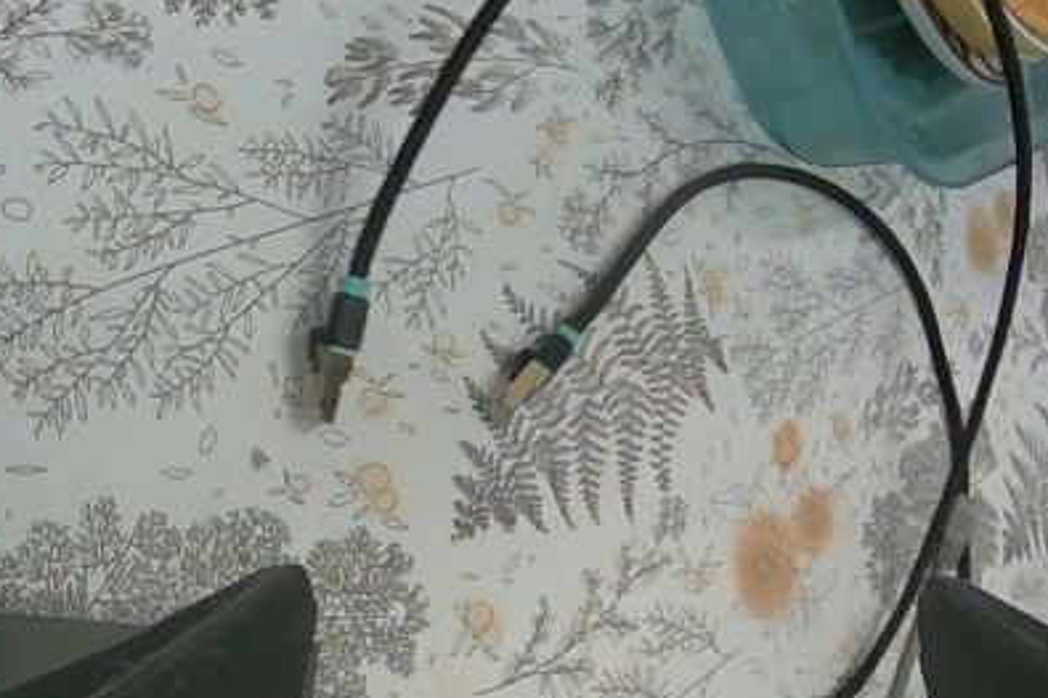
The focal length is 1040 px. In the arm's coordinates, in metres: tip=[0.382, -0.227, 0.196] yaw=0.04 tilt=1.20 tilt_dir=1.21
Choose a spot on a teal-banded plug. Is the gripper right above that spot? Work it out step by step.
Teal-banded plug: at (338, 341)
Spot straight below the gripper: (140, 607)
Offset right in the image ≈ 0.041 m
Offset up in the image ≈ 0.076 m
Image right, in the arm's axes = (cos(yaw), sin(yaw)) = (cos(0.04), sin(0.04)) = (0.999, 0.040)
Image up, in the arm's axes = (-sin(yaw), cos(yaw)) = (-0.040, 0.999)
Move = offset right · image right + offset up · image up = 0.041 · (0.999, 0.040) + 0.076 · (-0.040, 0.999) = (0.038, 0.078) m
Target = tip + move = (0.382, -0.227) + (0.038, 0.078) = (0.420, -0.149) m
Length of the move = √(0.038² + 0.078²) = 0.087 m
Lined up (within 0.02 m)? 0.087 ≥ 0.02, so no
